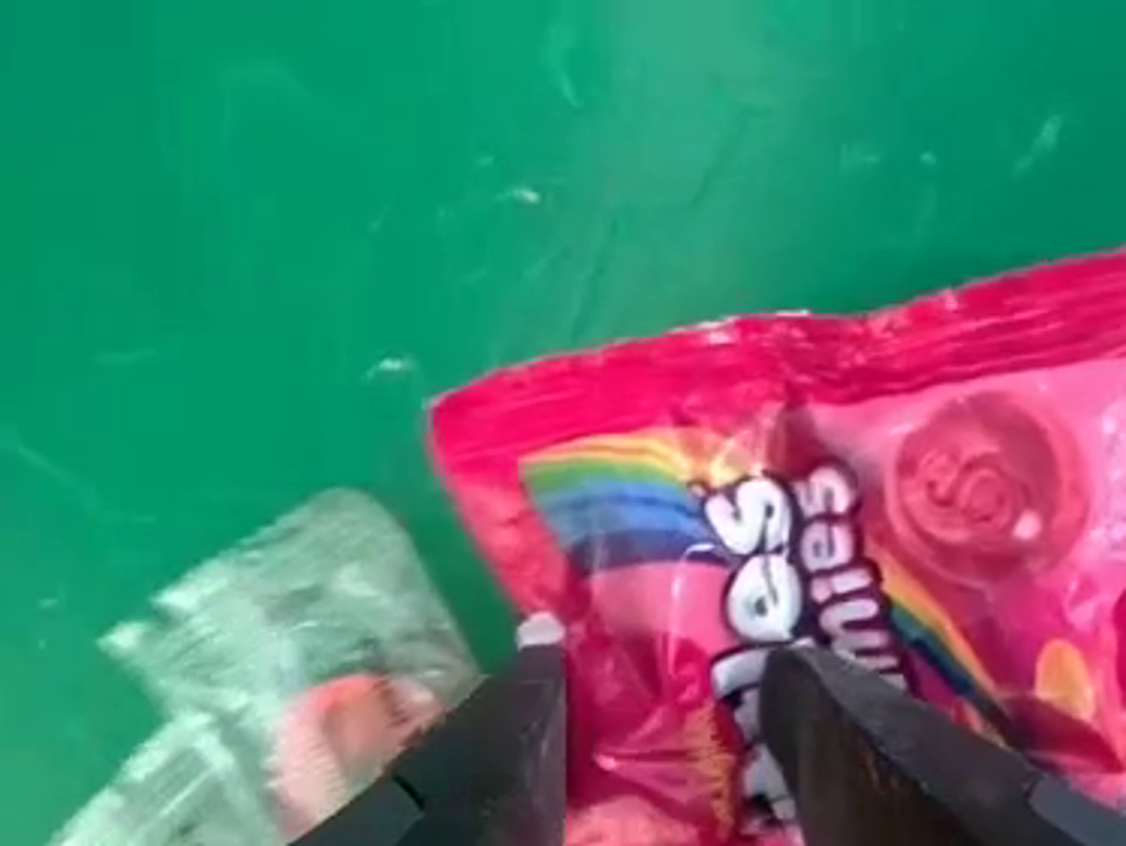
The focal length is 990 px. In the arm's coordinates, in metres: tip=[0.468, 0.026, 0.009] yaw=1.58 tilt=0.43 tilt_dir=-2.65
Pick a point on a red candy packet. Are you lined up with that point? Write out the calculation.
Red candy packet: pixel (874, 651)
Going straight down, the gripper lands at: (704, 701)
Offset right in the picture ≈ 0.018 m
Offset up in the picture ≈ 0.007 m
Picture right, in the arm's axes = (cos(yaw), sin(yaw)) = (cos(1.58), sin(1.58)) = (-0.009, 1.000)
Picture up, in the arm's axes = (-sin(yaw), cos(yaw)) = (-1.000, -0.009)
Move = offset right · picture right + offset up · picture up = 0.018 · (-0.009, 1.000) + 0.007 · (-1.000, -0.009) = (-0.007, 0.018) m
Target = tip + move = (0.468, 0.026) + (-0.007, 0.018) = (0.461, 0.044) m
Distance to move = √((-0.007)² + 0.018²) = 0.019 m
Lined up (within 0.02 m)? 0.019 < 0.02, so yes
